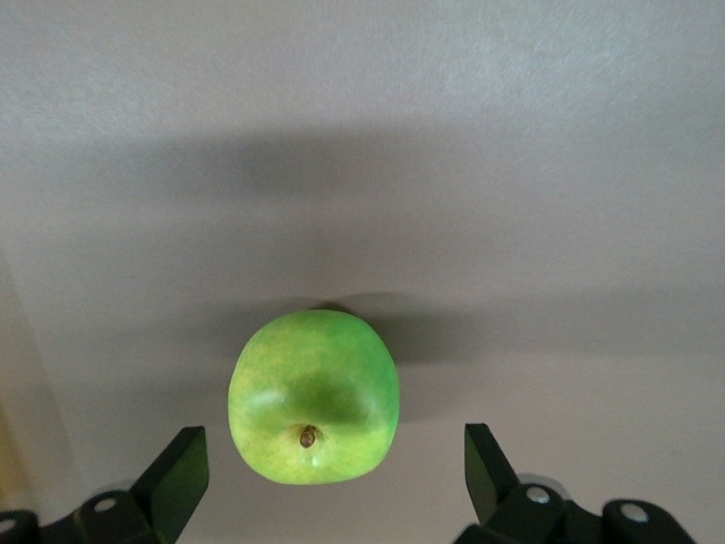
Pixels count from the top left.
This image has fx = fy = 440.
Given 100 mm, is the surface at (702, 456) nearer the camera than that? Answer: nope
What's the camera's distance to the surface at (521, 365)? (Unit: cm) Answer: 23.9 cm
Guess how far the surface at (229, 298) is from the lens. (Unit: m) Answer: 0.241 m
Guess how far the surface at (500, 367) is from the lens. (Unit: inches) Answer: 9.5 in
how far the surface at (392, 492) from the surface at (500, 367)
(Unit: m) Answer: 0.112 m
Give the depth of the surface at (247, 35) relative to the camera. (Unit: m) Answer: 0.194 m
